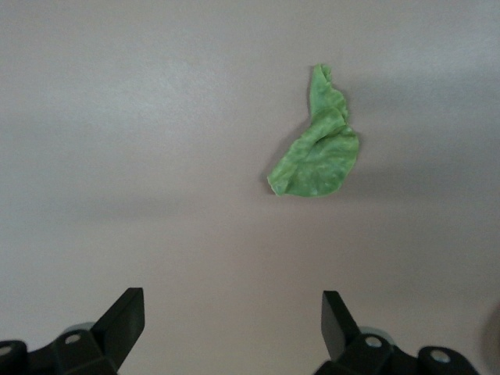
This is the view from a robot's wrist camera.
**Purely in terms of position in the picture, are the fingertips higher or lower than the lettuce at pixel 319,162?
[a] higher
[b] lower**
b

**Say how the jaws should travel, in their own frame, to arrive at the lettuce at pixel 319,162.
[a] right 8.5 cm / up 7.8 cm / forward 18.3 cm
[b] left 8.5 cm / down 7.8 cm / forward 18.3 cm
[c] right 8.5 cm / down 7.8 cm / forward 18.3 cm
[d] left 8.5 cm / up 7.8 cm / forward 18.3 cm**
a

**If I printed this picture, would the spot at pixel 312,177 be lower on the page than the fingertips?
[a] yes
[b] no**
b

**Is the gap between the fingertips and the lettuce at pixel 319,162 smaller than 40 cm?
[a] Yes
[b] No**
a

